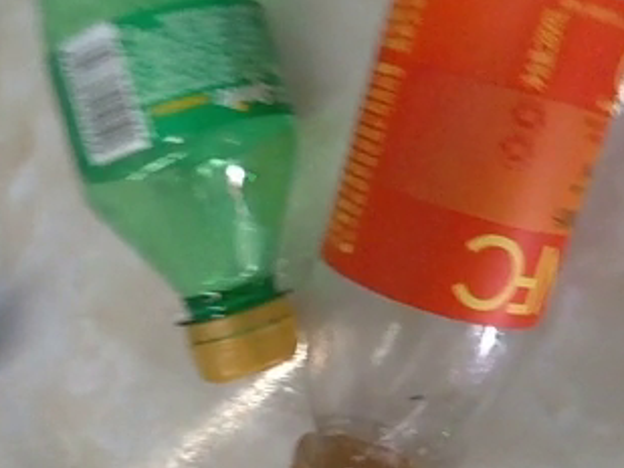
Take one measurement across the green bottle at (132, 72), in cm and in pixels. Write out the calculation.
Real span ≈ 5.5 cm
Edge pixels: (56, 93), (269, 35)
Apparent span = √((269 − 56)² + (93 − 35)²) = 221 px
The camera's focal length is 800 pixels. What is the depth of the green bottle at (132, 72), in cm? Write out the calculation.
Distance = focal length × real span / apparent span = 800 × 5.5 / 221 = 19.9 cm
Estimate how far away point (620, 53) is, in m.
0.169
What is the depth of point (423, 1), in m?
0.173
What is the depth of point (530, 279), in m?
0.179
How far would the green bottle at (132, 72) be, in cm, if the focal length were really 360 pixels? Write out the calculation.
Distance = focal length × real span / apparent span = 360 × 5.5 / 221 = 9.0 cm
